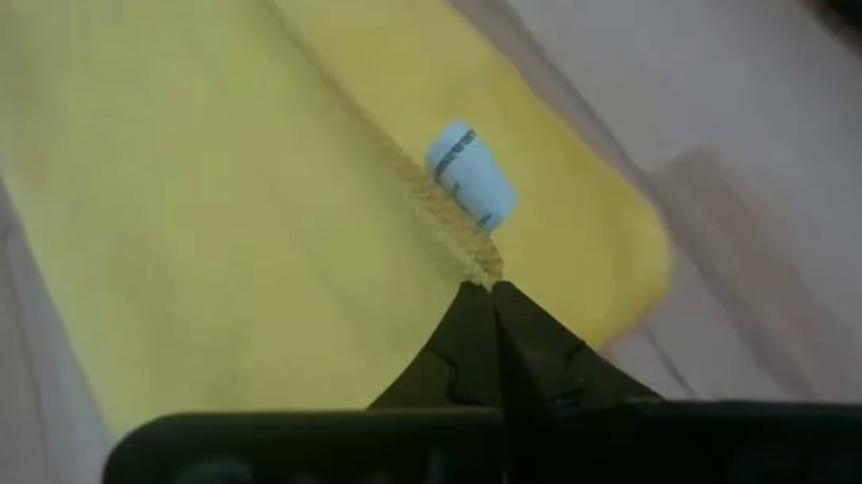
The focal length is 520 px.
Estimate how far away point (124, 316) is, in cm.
19.1
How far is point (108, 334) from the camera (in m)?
0.19
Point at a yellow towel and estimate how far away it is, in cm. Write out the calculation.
Pixel: (200, 61)
Endpoints: (20, 211), (519, 80)
Apparent size = √((519 − 20)² + (211 − 80)²) = 516 px
Real size ≈ 21.3 cm
Distance from the camera = focal length × real size / apparent size = 520 × 21.3 / 516 = 21.5 cm
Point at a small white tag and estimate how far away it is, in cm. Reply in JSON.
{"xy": [483, 183], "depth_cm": 12.6}
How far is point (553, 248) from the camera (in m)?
0.17
